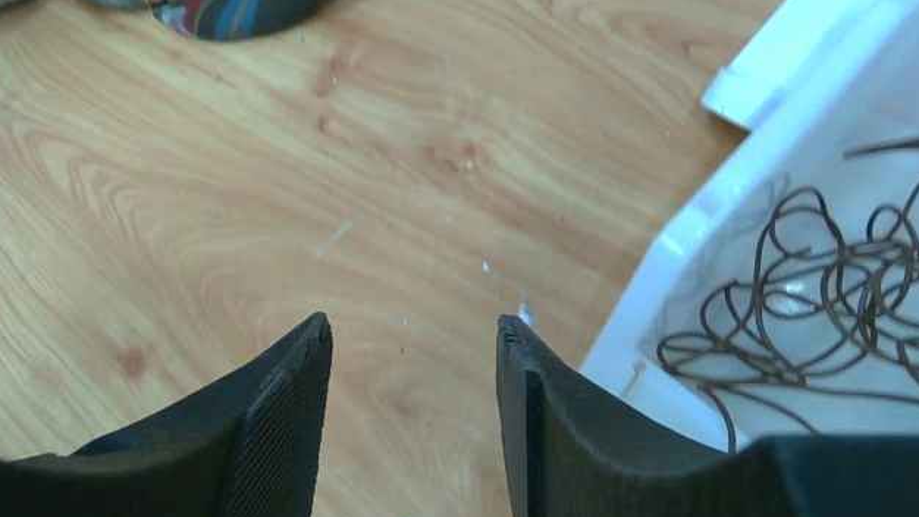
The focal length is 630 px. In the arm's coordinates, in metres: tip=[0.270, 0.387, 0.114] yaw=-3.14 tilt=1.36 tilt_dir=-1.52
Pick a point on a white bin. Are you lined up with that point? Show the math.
White bin: pixel (841, 78)
Going straight down, the gripper lands at: (483, 425)
Error right in the image ≈ 0.117 m
Error up in the image ≈ 0.073 m
Image right, in the arm's axes = (cos(yaw), sin(yaw)) = (cos(-3.14), sin(-3.14)) = (-1.000, -0.002)
Image up, in the arm's axes = (-sin(yaw), cos(yaw)) = (0.002, -1.000)
Move = error right * image right + error up * image up = 0.117 * (-1.000, -0.002) + 0.073 * (0.002, -1.000) = (-0.117, -0.073) m
Target = tip + move = (0.270, 0.387) + (-0.117, -0.073) = (0.153, 0.314) m
Length of the move = sqrt((-0.117)^2 + (-0.073)^2) = 0.138 m
Lined up (within 0.02 m)? 0.138 >= 0.02, so no
